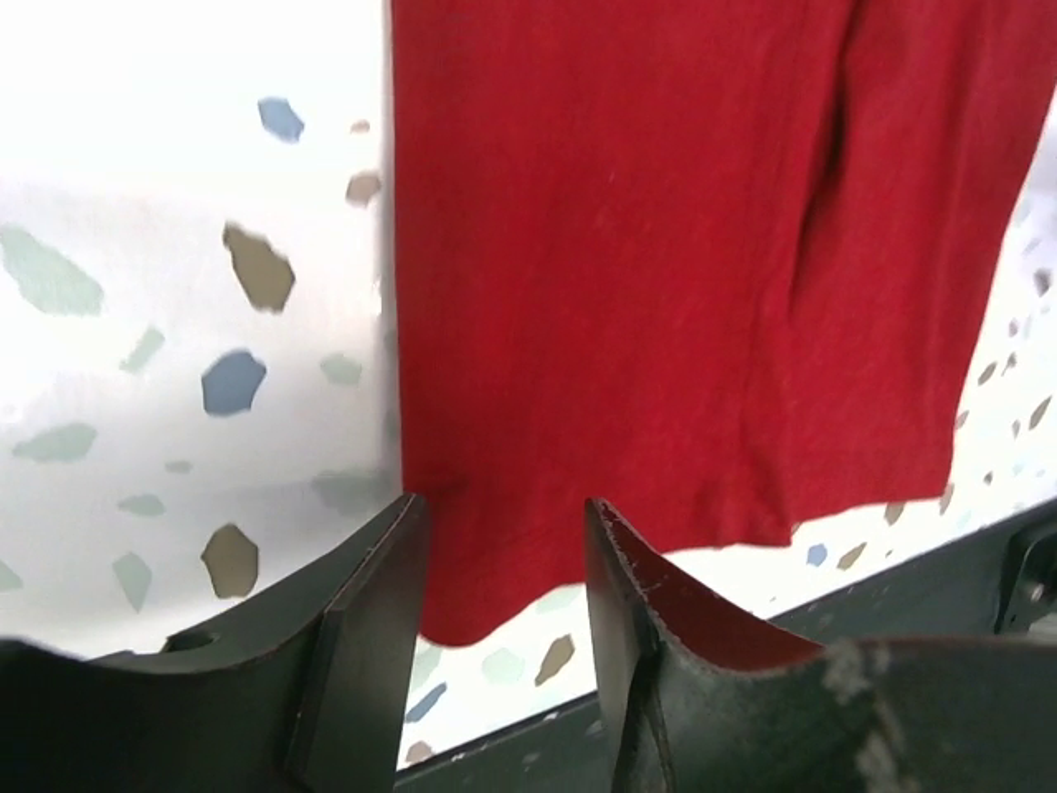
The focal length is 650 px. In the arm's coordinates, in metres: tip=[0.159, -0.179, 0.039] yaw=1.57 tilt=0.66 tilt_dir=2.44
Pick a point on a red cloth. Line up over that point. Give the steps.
Red cloth: pixel (691, 222)
Where the gripper would land: (465, 466)
Error right in the picture ≈ 0.069 m
Error up in the picture ≈ 0.060 m
Picture right, in the arm's axes = (cos(yaw), sin(yaw)) = (cos(1.57), sin(1.57)) = (0.001, 1.000)
Picture up, in the arm's axes = (-sin(yaw), cos(yaw)) = (-1.000, 0.001)
Move = error right × picture right + error up × picture up = 0.069 × (0.001, 1.000) + 0.060 × (-1.000, 0.001) = (-0.060, 0.069) m
Goal = tip + move = (0.159, -0.179) + (-0.060, 0.069) = (0.099, -0.110) m
Distance to move = √((-0.060)² + 0.069²) = 0.091 m
Lined up to begin with (within 0.02 m)? 0.091 ≥ 0.02, so no
